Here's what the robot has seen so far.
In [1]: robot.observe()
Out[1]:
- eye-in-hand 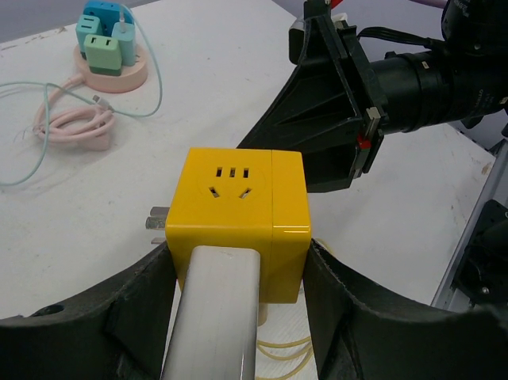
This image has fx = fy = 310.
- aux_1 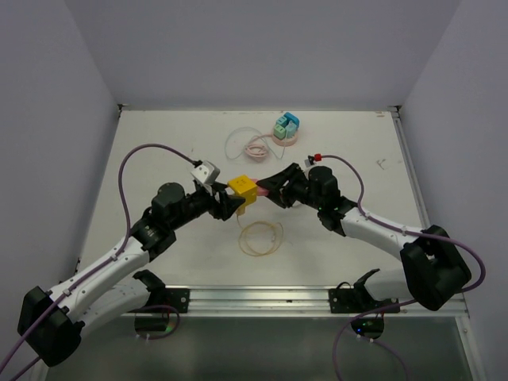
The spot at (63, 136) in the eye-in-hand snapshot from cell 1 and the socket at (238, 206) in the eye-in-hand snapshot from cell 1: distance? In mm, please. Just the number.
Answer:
322
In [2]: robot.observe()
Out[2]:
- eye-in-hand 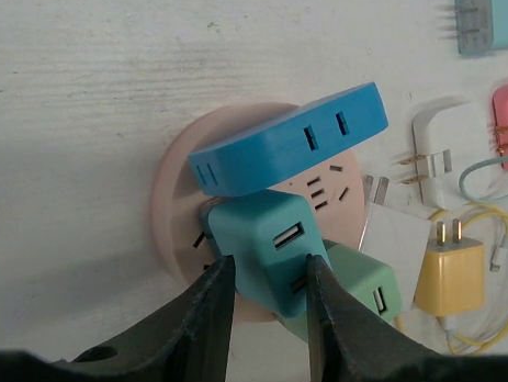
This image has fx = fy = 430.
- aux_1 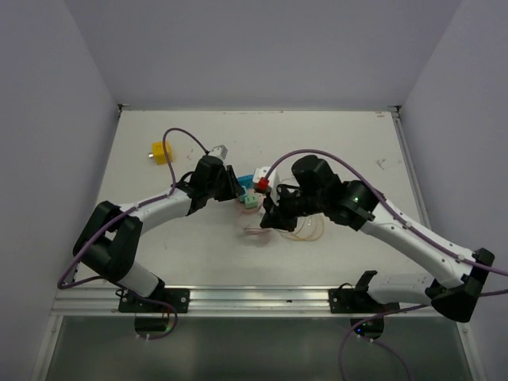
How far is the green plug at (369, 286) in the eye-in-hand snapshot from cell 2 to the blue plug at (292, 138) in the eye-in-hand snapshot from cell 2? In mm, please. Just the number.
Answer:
70
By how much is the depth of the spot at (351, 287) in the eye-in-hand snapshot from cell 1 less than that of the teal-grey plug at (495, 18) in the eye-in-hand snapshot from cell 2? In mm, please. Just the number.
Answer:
159
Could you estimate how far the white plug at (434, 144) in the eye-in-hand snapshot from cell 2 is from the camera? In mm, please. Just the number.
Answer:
250
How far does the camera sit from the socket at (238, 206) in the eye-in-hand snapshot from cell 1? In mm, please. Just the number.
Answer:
127
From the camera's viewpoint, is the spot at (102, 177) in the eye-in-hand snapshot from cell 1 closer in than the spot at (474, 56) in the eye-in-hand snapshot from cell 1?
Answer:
No.
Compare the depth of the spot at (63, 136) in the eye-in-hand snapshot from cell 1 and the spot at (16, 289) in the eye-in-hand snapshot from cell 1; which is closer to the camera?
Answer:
spot at (16, 289) in the eye-in-hand snapshot from cell 1
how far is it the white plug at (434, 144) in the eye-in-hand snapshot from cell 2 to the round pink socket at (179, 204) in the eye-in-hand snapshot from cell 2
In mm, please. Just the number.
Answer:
161
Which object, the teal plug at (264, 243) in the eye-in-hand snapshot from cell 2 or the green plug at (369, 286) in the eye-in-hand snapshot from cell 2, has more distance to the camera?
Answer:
green plug
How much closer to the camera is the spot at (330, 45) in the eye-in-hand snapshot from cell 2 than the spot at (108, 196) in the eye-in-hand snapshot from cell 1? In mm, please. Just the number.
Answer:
143
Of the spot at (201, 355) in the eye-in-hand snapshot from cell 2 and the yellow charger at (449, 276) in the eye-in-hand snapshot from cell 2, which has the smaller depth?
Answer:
spot at (201, 355) in the eye-in-hand snapshot from cell 2
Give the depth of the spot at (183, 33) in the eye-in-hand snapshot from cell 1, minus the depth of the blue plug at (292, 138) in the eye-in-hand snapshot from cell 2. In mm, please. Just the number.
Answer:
454
